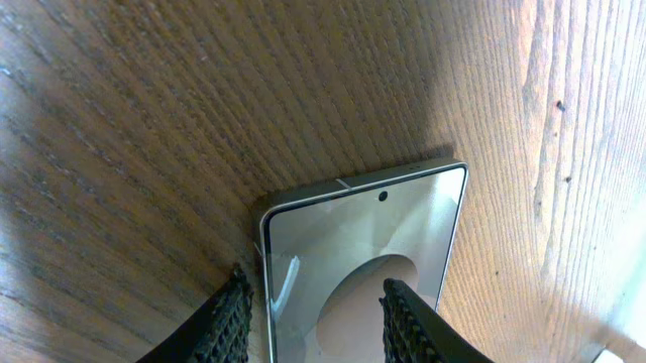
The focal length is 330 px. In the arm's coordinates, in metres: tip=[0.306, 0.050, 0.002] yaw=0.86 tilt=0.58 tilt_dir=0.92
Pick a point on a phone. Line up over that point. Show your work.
Phone: at (346, 223)
Where the gripper would land: (311, 285)
Error right in the picture ≈ 0.011 m
Error up in the picture ≈ 0.019 m
Picture right, in the arm's axes = (cos(yaw), sin(yaw)) = (cos(0.86), sin(0.86)) = (0.652, 0.758)
Picture up, in the arm's axes = (-sin(yaw), cos(yaw)) = (-0.758, 0.652)
Move = error right × picture right + error up × picture up = 0.011 × (0.652, 0.758) + 0.019 × (-0.758, 0.652) = (-0.007, 0.021) m
New position = tip + move = (0.306, 0.050) + (-0.007, 0.021) = (0.299, 0.071) m
Length of the move = √((-0.007)² + 0.021²) = 0.022 m
Lined up to begin with (within 0.02 m)? 0.022 ≥ 0.02, so no
